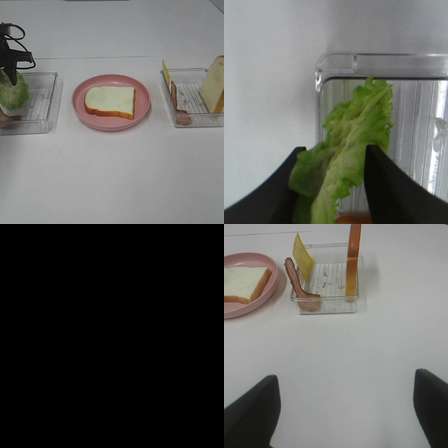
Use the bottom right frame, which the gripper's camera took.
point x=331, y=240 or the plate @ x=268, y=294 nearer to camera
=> The plate @ x=268, y=294 is nearer the lens.
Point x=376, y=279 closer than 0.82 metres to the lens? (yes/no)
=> yes
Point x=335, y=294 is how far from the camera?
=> Around 0.512 metres.
